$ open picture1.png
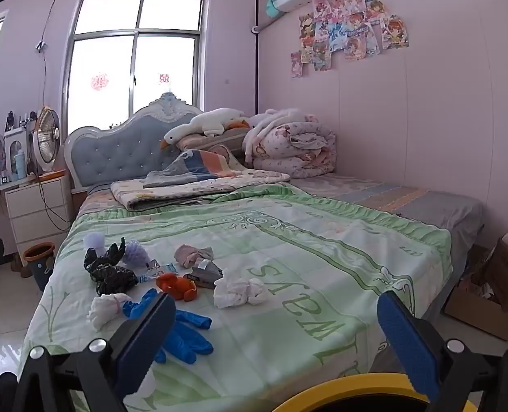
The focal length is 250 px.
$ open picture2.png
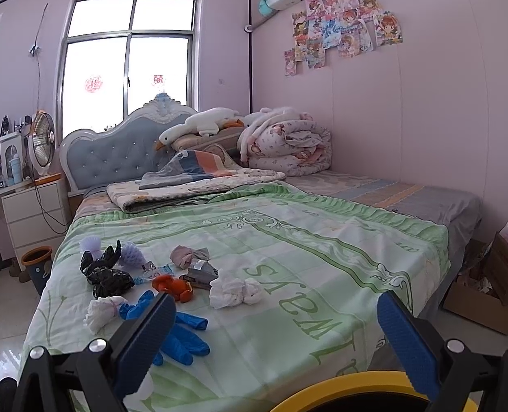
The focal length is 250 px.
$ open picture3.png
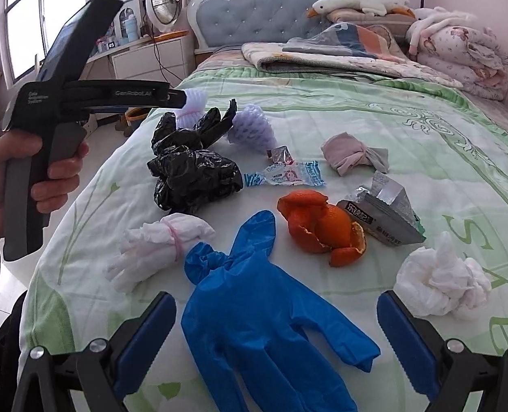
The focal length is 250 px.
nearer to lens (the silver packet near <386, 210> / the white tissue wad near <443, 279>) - the white tissue wad
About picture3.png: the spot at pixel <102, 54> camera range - 142.1 centimeters
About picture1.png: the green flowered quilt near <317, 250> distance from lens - 54.2 centimeters
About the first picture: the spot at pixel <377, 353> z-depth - 32.1 centimeters
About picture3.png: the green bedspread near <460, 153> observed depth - 31.7 centimeters
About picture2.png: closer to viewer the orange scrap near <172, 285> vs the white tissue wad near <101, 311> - the white tissue wad
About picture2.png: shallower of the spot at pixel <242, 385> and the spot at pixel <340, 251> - the spot at pixel <242, 385>
